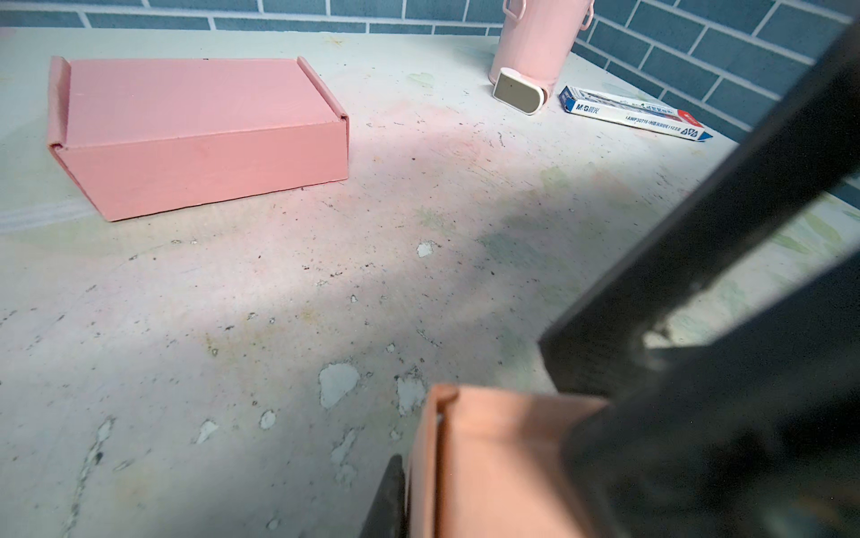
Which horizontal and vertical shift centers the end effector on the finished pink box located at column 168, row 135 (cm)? 13.6 cm to the left / 8.6 cm up
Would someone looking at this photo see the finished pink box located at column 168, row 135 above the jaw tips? yes
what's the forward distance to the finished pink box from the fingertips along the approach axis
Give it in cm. 12.6 cm
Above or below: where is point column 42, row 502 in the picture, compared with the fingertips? below
